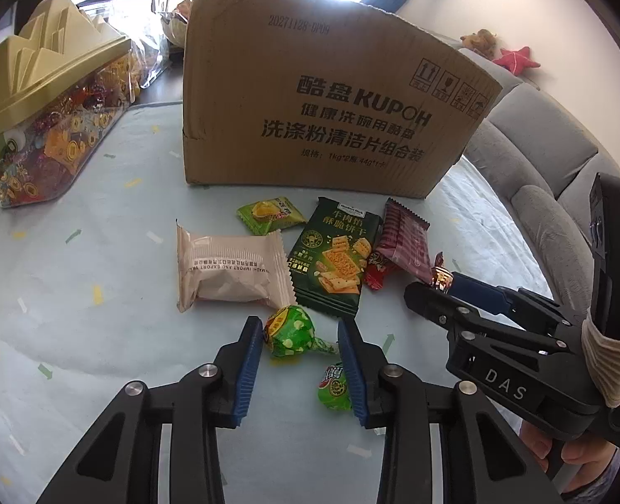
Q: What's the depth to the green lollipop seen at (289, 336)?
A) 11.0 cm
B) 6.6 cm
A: A
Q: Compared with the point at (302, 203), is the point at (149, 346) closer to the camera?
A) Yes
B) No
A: A
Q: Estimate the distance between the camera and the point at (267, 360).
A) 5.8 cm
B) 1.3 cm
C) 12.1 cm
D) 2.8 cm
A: C
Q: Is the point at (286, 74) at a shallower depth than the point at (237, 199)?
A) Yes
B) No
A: A
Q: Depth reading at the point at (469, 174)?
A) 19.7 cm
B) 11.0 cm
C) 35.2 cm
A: C
